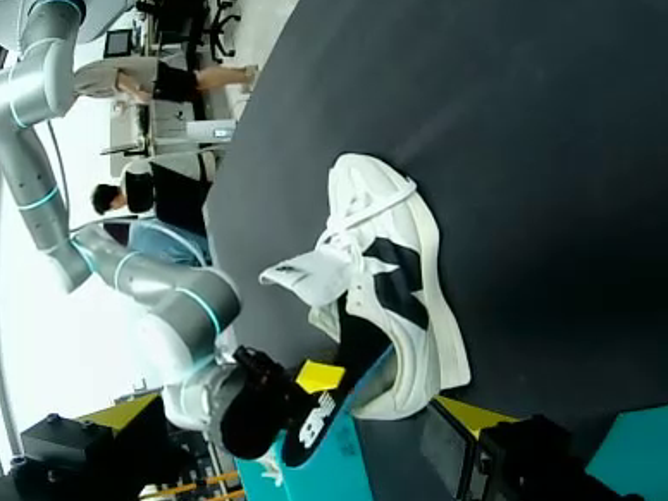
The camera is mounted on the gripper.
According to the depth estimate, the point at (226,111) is 3.40 m from the camera.
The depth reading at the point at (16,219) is 2.51 m.
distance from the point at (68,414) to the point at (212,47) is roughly 3.80 m
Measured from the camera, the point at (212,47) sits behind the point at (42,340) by 0.82 m.
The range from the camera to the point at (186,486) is 2.00 m.
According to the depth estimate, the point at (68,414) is 2.28 m from the camera.
